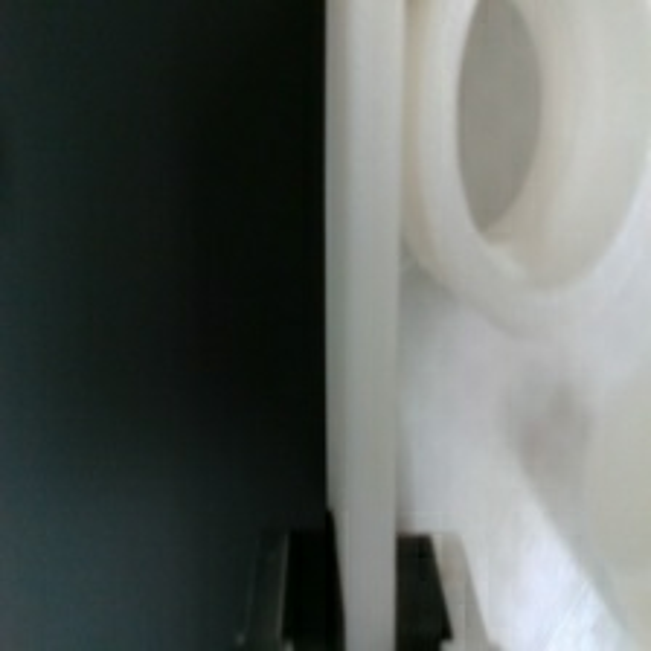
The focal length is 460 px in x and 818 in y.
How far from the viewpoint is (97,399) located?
0.10 metres

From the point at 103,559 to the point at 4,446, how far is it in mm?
26

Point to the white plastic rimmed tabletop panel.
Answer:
(364,263)

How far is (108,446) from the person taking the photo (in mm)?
106

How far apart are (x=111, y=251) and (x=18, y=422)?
0.03 metres

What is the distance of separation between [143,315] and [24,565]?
0.143 ft

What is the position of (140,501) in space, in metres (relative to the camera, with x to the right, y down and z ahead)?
(-0.044, 0.024, 0.108)

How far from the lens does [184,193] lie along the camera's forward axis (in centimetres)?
10.2

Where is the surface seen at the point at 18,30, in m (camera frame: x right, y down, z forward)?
(-0.065, -0.034, 0.095)

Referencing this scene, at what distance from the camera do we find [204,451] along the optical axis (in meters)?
0.11

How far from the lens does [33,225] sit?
0.327 ft

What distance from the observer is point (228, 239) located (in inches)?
4.07

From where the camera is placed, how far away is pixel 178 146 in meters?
0.10

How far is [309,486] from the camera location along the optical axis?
110mm

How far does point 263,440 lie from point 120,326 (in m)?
0.04
